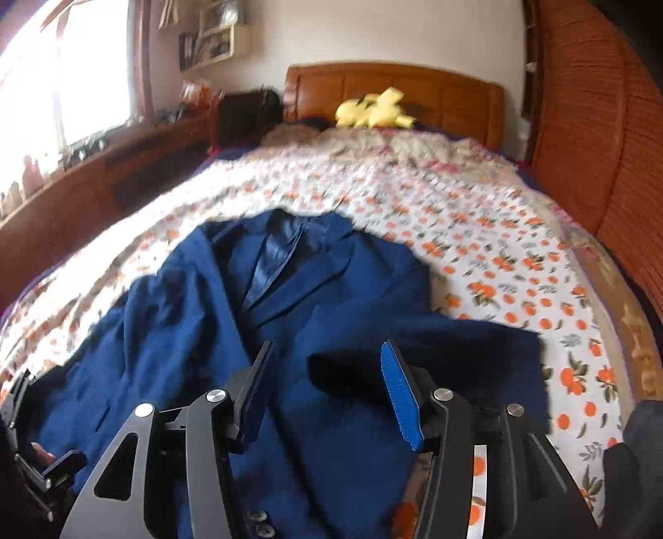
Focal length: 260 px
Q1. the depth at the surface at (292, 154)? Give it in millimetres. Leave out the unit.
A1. 1050

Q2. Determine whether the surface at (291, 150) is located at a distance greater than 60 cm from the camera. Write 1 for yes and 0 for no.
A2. 1

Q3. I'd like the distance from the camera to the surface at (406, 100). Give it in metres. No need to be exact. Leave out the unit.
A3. 1.27

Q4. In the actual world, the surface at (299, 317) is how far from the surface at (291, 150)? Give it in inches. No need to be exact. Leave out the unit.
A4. 41

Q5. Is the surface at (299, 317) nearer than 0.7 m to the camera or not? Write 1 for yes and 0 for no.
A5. 1

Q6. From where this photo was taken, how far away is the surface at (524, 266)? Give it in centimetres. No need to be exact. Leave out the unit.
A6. 38

